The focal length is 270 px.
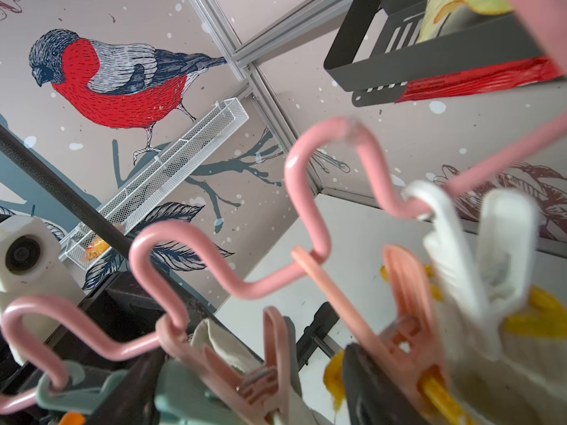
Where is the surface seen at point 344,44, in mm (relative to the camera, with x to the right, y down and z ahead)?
(68, -180, 313)

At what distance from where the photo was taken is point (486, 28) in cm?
18.3

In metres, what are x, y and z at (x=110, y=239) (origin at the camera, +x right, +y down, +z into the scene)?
(-0.189, 0.027, 0.274)

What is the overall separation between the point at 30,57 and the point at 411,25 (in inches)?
25.19

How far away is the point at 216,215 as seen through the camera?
727 mm

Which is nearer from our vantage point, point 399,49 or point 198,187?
point 399,49

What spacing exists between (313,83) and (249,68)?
17.7 cm

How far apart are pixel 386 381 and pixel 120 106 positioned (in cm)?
65.9

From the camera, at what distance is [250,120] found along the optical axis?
0.723 meters

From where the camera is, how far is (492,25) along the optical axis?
0.590ft

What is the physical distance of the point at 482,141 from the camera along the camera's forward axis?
1.474 feet

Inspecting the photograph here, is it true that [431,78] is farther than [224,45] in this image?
No

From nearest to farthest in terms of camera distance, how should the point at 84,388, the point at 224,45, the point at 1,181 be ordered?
the point at 84,388, the point at 1,181, the point at 224,45

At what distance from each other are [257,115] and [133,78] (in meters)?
0.313

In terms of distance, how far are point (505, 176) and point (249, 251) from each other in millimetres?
587

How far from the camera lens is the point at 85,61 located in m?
0.495

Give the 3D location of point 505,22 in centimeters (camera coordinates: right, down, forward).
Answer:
(13.3, -10.7, 17.6)

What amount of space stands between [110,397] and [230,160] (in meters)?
0.677

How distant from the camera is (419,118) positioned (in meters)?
0.494

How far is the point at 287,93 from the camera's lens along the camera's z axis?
2.188 feet

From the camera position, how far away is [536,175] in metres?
0.430

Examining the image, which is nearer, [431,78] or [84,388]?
[84,388]

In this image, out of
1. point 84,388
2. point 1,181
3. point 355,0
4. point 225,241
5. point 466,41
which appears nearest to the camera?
point 84,388
